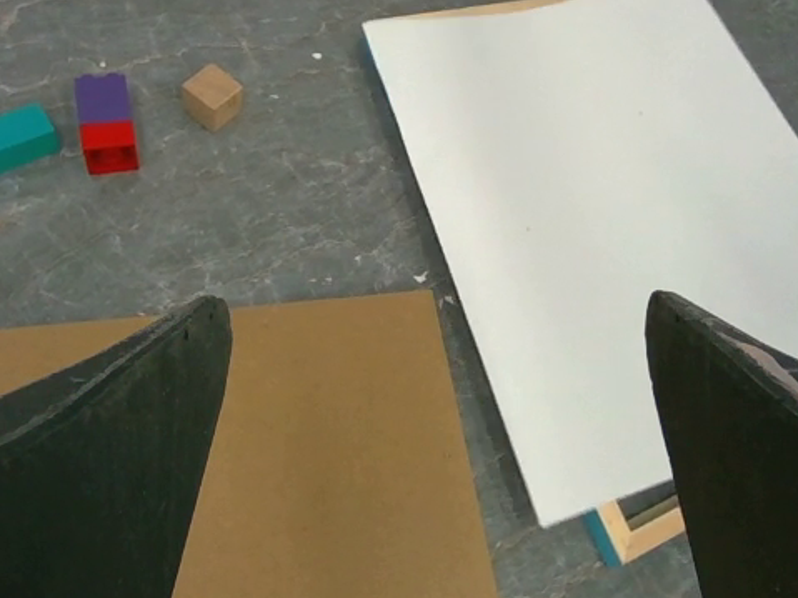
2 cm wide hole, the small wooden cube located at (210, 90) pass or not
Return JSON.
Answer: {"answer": false}
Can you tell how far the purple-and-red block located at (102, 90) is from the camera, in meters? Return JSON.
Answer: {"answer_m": 0.473}
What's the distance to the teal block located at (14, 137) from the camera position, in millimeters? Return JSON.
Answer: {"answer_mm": 449}
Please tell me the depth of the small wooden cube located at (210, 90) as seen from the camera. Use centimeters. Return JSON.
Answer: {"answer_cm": 49.8}
